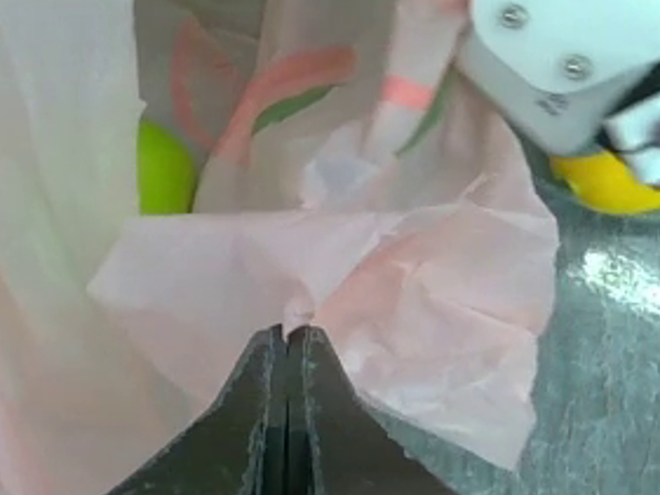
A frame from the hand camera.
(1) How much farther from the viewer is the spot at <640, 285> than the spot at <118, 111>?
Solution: 15.9 cm.
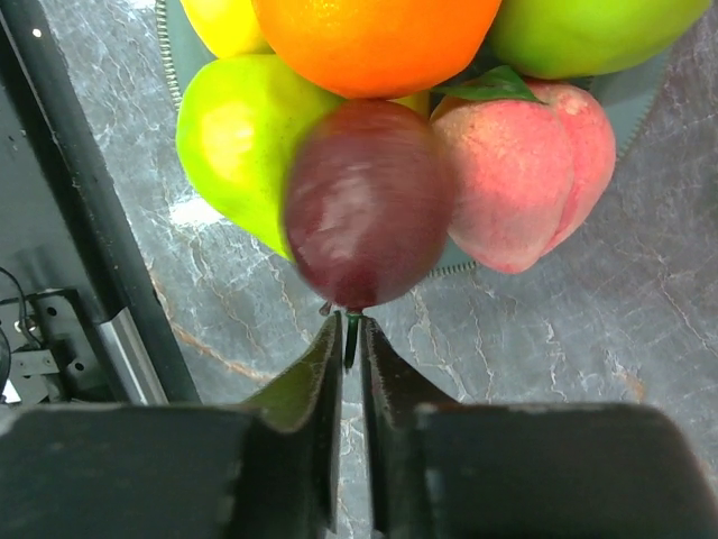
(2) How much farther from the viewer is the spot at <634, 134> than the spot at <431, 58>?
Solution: 7.2 cm.
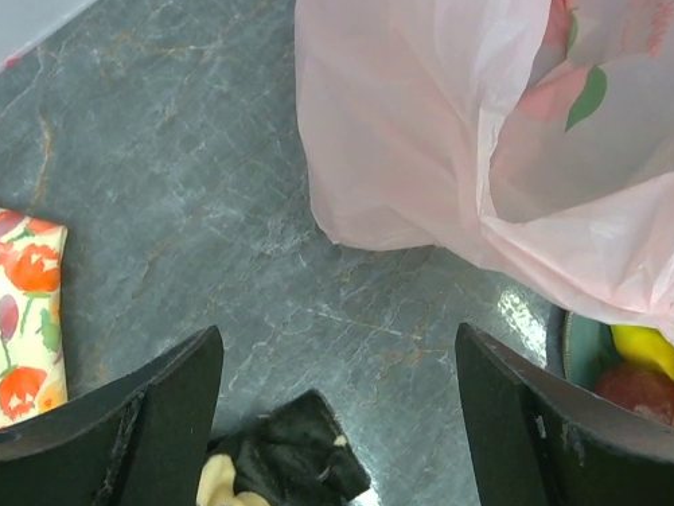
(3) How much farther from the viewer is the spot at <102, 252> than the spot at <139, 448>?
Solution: 35.2 cm.
